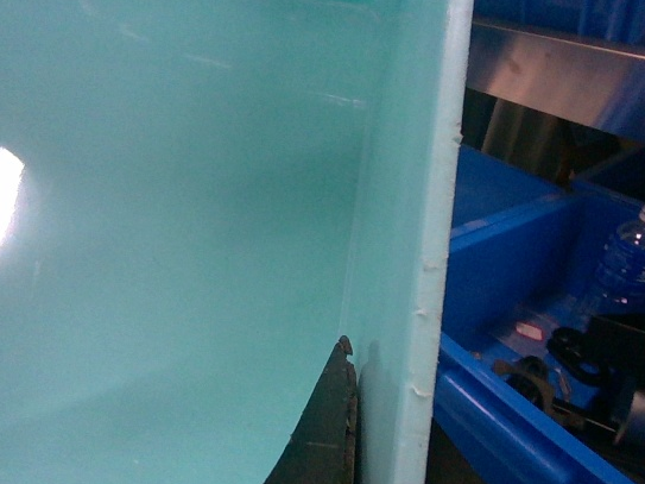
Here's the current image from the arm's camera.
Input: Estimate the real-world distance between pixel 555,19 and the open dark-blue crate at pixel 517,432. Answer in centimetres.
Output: Roughly 43.7 cm in a straight line.
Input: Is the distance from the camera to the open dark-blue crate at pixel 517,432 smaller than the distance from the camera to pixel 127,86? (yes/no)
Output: No.
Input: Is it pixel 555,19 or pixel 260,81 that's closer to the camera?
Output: Looks like pixel 260,81.
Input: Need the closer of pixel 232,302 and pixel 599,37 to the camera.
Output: Pretty sure it's pixel 232,302.
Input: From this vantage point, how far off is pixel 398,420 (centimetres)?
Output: 6.5 cm.
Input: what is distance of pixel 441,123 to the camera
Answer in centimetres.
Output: 6.7 cm, roughly.
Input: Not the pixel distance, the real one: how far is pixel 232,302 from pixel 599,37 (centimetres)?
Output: approx 50.9 cm
